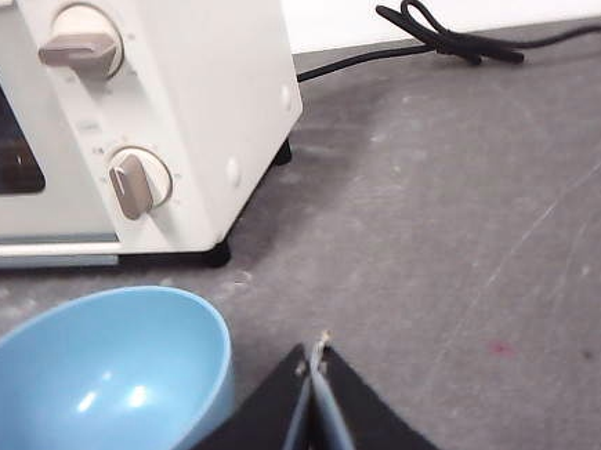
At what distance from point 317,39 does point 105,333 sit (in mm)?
564

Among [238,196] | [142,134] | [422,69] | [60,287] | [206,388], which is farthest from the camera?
[422,69]

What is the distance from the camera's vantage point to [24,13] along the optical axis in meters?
0.310

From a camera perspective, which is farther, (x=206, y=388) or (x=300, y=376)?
(x=206, y=388)

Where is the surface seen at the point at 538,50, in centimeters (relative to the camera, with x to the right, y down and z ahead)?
(23.6, -17.4, 62.2)

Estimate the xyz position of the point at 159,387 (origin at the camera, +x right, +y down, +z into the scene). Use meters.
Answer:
(-0.069, 0.079, 0.304)

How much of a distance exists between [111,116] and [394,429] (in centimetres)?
27.7

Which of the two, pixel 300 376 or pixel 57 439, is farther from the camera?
pixel 57 439

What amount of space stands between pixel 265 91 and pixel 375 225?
127 mm

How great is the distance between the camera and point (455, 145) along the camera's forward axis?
484mm

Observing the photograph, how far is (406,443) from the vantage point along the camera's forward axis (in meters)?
0.088

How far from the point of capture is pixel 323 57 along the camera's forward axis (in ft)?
2.474

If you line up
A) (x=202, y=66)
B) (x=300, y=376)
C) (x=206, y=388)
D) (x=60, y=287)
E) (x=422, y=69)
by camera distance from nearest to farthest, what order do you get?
1. (x=300, y=376)
2. (x=206, y=388)
3. (x=202, y=66)
4. (x=60, y=287)
5. (x=422, y=69)

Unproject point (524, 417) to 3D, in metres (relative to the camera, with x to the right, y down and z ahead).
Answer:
(0.093, 0.080, 0.256)

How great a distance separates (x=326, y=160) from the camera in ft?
1.658

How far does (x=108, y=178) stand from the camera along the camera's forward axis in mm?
354

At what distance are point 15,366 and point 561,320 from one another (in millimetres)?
257

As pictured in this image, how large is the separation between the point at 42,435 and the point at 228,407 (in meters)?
0.103

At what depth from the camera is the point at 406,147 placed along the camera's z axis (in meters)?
0.499

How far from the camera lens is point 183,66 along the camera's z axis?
333 millimetres

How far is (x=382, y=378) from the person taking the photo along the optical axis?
29.1 cm

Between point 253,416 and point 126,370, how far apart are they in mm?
230

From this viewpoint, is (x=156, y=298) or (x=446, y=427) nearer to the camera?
(x=446, y=427)
